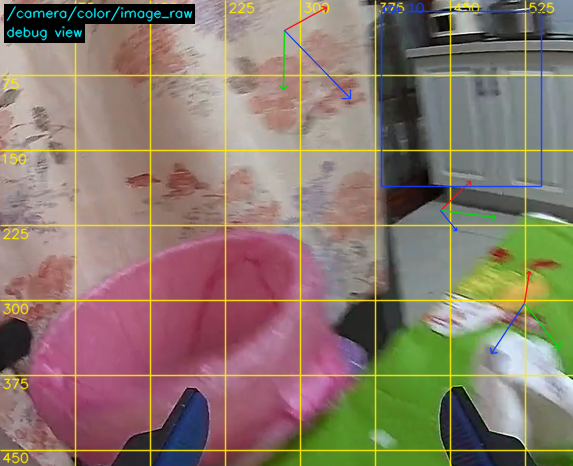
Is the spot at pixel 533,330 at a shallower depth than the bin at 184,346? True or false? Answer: true
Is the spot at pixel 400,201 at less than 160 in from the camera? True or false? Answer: true
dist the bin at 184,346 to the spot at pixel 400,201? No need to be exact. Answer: 70 in
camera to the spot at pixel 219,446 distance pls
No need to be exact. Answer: 8 in
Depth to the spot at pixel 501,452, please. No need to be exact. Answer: 3 in
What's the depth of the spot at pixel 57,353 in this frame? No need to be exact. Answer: 12 in
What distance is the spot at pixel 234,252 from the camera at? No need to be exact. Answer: 16 in
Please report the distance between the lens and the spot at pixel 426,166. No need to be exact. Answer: 84 in
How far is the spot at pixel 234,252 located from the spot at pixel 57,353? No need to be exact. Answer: 7 in
